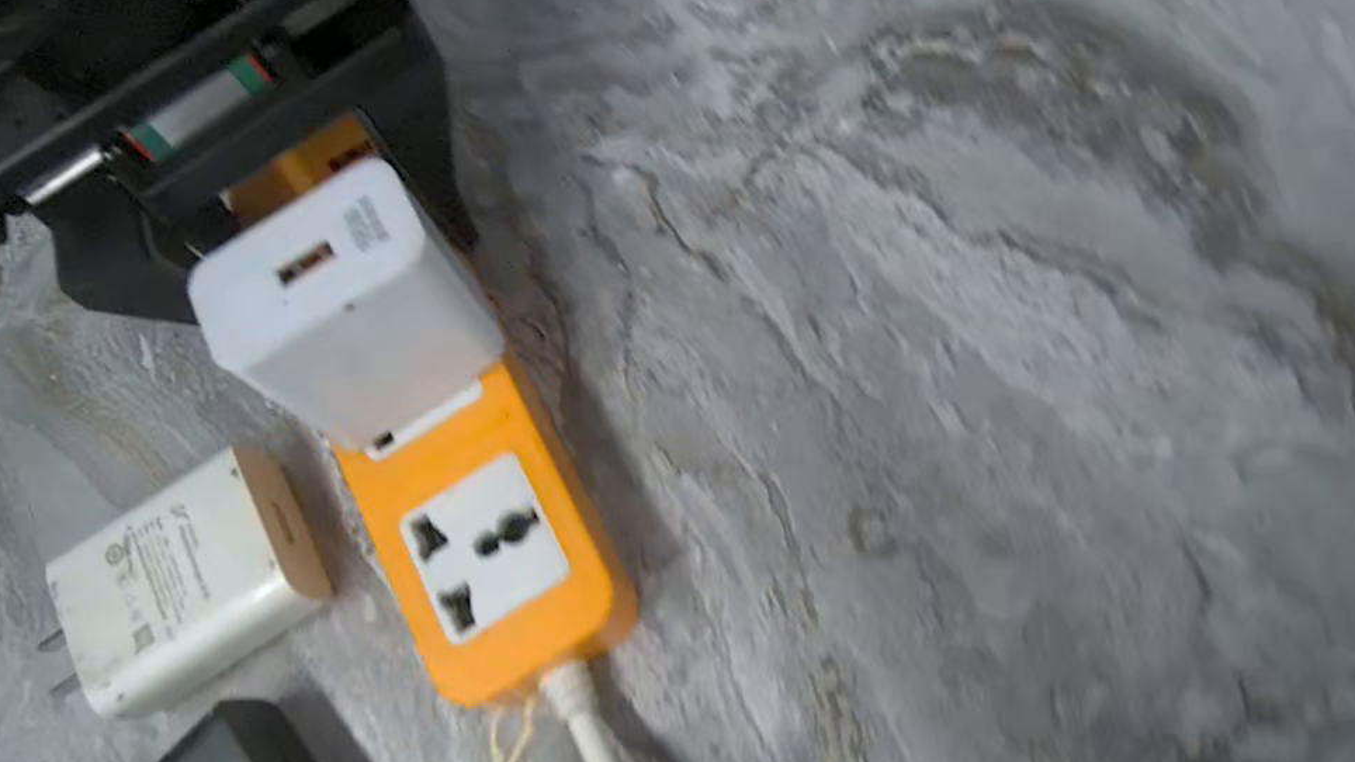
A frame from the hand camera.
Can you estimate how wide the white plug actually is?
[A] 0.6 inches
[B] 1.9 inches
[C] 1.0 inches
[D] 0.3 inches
B

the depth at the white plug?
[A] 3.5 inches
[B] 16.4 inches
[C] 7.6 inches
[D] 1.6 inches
C

